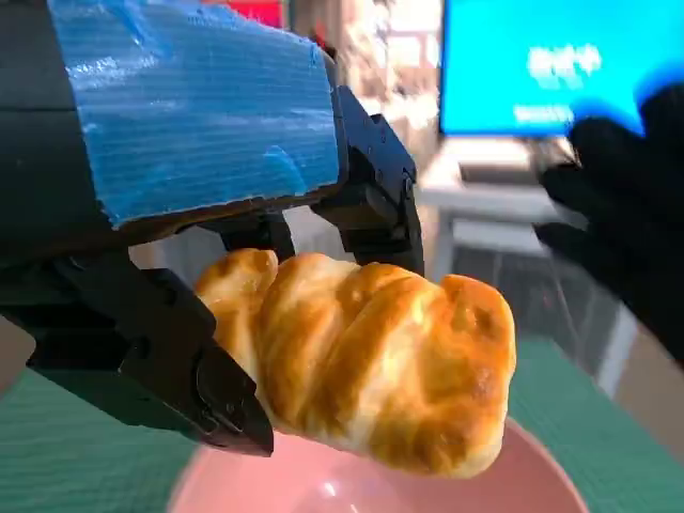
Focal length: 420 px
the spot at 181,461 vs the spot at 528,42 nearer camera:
spot at 181,461
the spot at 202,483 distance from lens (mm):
213
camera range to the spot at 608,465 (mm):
335
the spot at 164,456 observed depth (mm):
335
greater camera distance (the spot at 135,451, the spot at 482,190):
spot at 482,190
